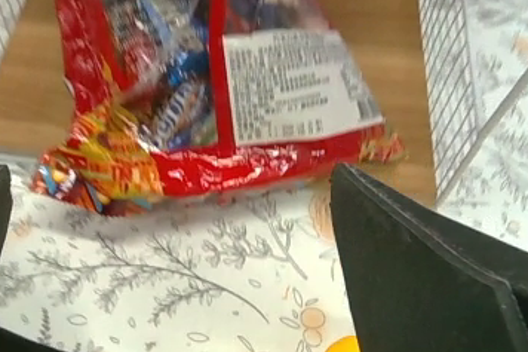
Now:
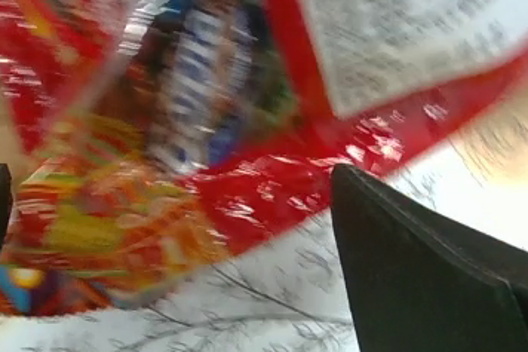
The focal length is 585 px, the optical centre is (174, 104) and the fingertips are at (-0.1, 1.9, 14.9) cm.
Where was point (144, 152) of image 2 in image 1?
[139, 135]
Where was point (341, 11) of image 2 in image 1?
[245, 86]
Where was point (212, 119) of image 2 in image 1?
[175, 131]
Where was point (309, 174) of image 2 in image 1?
[216, 166]
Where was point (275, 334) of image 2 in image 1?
[175, 282]
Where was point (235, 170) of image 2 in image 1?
[180, 153]
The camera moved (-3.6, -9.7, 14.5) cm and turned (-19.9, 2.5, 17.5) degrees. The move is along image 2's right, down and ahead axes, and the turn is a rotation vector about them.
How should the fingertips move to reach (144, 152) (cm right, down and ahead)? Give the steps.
In image 1: (139, 135)
Lens distortion: small
Without the rotation = (139, 135) rotated by (19.9, -2.5, -17.5) degrees = (91, -56)
Disparity in y = -56 − 152 = -208 px
Pixels from centre = -56 − 104 = -160 px
Depth = (focal length × move down − pixels from centre × move ahead) / disparity = (585 × (-9.7) − (-160) × 14.5) / (-208) = (-5674.5 − (-2320)) / (-208) = -3354.5 / (-208) = 16.1 cm
Right of the camera = (x − centre x) × depth / focal length = (144 − 174) × 16.1 / 585 = -0.8 cm
Down from the camera = (y − centre y) × depth / focal length = (152 − 104) × 16.1 / 585 = 1.3 cm
From the fingertips = (right, down, depth) − fingertips = (-0.8, 1.3, 16.1) − (-0.1, 1.9, 14.9) = (-0.7, -0.6, 1.2) cm
Between the fingers? maybe
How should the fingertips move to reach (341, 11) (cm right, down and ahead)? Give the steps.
In image 1: (245, 86)
Lens distortion: small
Without the rotation = (245, 86) rotated by (19.9, -2.5, -17.5) degrees = (182, -143)
Disparity in x = 182 − 341 = -159 px
Pixels from centre = 182 − 174 = 8 px
Depth = (focal length × move right − pixels from centre × move ahead) / disparity = (585 × (-3.6) − 8 × 14.5) / (-159) = (-2106 − 116) / (-159) = -2222 / (-159) = 14.0 cm
Right of the camera = (x − centre x) × depth / focal length = (341 − 174) × 14.0 / 585 = 4.0 cm
Down from the camera = (y − centre y) × depth / focal length = (11 − 104) × 14.0 / 585 = -2.2 cm
From the fingertips = (right, down, depth) − fingertips = (4.0, -2.2, 14.0) − (-0.1, 1.9, 14.9) = (4.1, -4.1, -0.9) cm
Between the fingers? no
